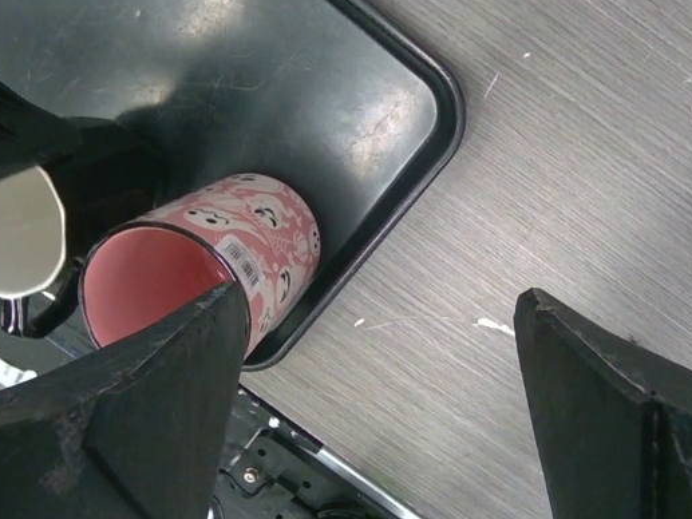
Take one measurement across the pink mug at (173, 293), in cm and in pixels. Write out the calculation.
True span ≈ 13.1 cm
Opposite edges: (91, 332), (317, 227)
Apparent span = √((317 - 91)² + (332 - 227)²) = 249 px
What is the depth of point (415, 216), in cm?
35.7
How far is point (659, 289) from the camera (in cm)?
34.3
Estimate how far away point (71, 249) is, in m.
0.277
